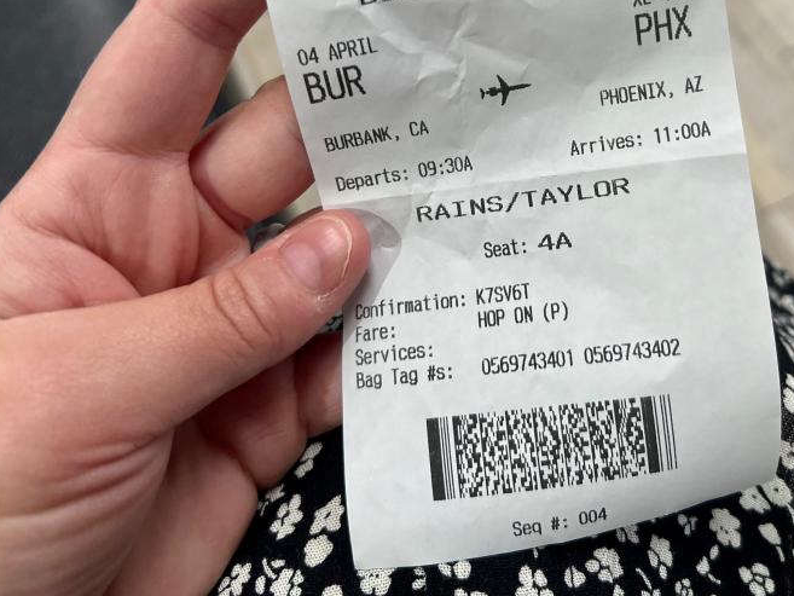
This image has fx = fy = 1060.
From where the picture was taken, the crumpled paper ticket is about 19 cm away.
The barcode is at a depth of 19 cm.
The camera sees point (666, 385) at a depth of 19 cm.
The distance from the camera to point (502, 27) is 19 cm.
Measured from the camera, point (291, 264) is 19 cm away.
The picture puts point (533, 209) at a depth of 19 cm.
The distance from the barcode at (549, 445) to the crumpled paper ticket at (523, 165) is 5 cm.
